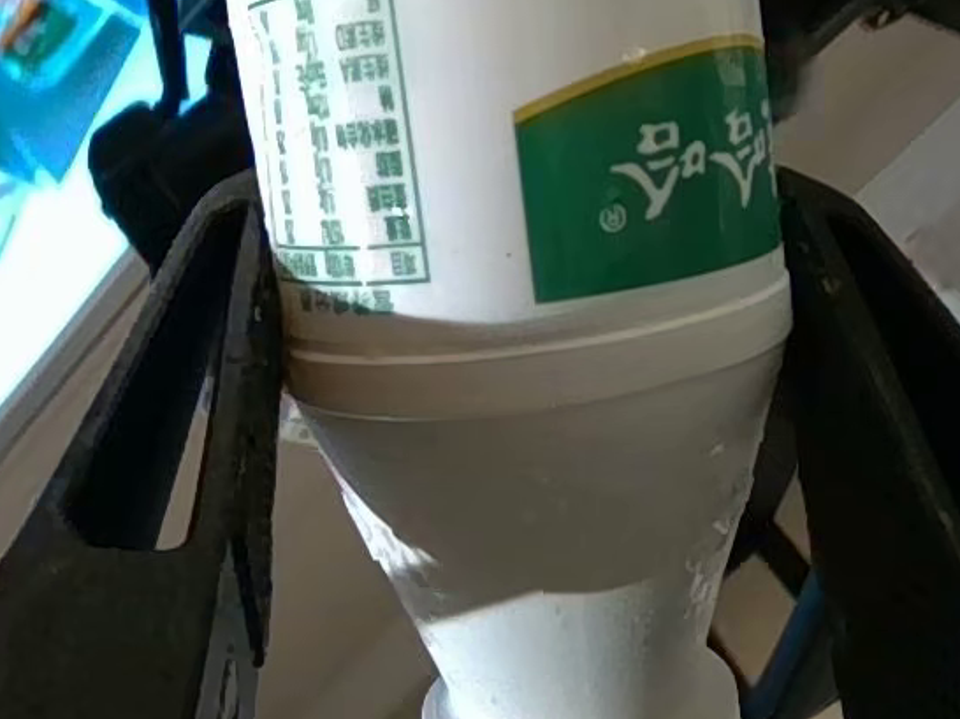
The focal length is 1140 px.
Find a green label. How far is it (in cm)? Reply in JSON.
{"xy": [646, 148], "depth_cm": 8.7}
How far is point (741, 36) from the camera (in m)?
0.092
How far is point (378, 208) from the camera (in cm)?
9.0
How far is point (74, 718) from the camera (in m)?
0.060
